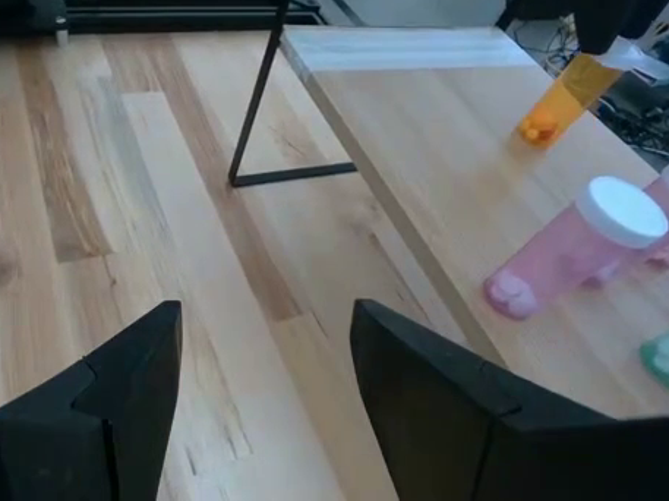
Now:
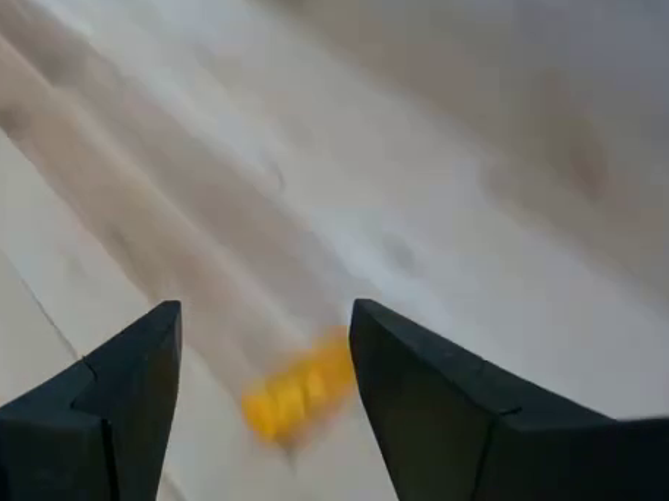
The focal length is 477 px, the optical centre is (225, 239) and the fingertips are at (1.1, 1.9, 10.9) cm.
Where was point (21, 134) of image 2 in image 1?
[2, 284]
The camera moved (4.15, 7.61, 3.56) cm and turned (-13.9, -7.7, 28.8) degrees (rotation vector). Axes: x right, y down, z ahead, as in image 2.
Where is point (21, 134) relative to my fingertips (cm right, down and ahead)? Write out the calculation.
Same point in image 1: (2, 284)
Lens distortion: small
Corrected for the turn = (2, 284) rotated by (13.9, 7.7, -28.8) degrees = (95, 254)
Disparity in y = 254 − 134 = 120 px
Pixels from centre = 254 − 239 = 15 px
Depth = (focal length × move down − pixels from centre × move ahead) / disparity = (477 × 7.61 − 15 × 3.56) / 120 = (3629.97 − 53.4) / 120 = 3576.57 / 120 = 29.8 cm
Right of the camera = (x − centre x) × depth / focal length = (21 − 225) × 29.8 / 477 = -12.7 cm
Down from the camera = (y − centre y) × depth / focal length = (134 − 239) × 29.8 / 477 = -6.6 cm
From the fingertips = (right, down, depth) − fingertips = (-12.7, -6.6, 29.8) − (1.1, 1.9, 10.9) = (-13.8, -8.5, 18.9) cm
Between the fingers? no
